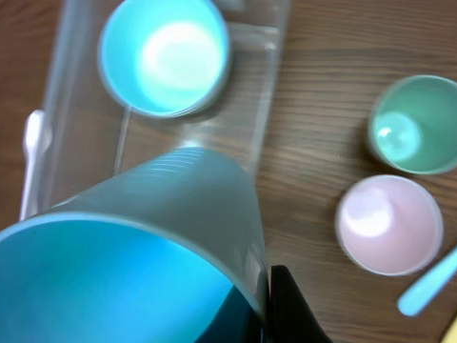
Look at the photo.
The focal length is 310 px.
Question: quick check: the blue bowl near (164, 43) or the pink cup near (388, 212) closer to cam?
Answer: The pink cup.

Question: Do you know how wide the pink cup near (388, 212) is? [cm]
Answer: 7.8cm.

